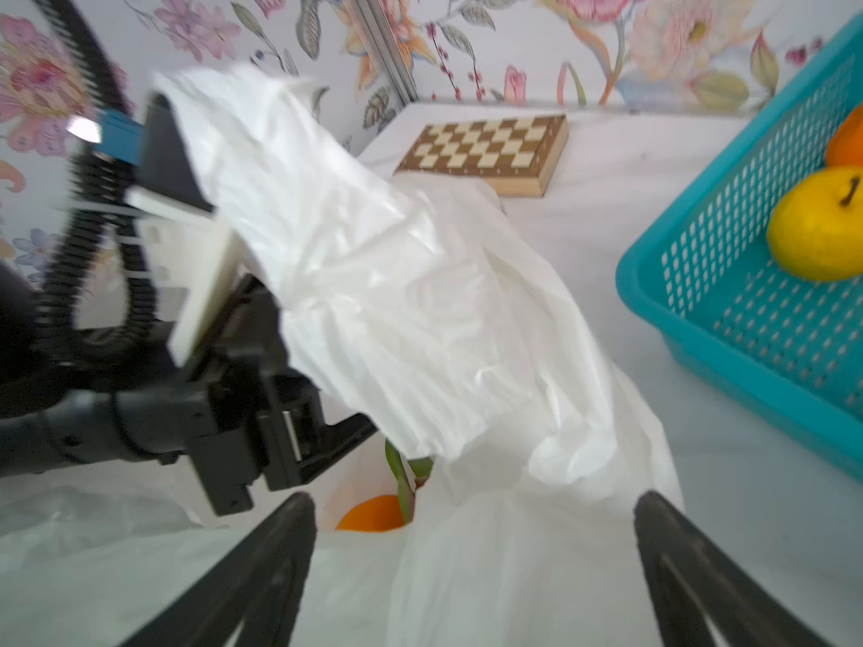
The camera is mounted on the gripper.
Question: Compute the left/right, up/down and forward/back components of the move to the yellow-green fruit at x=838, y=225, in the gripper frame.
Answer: Right by 26.3 centimeters / up by 2.0 centimeters / forward by 18.8 centimeters

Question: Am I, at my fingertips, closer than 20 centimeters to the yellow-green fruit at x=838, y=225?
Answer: No

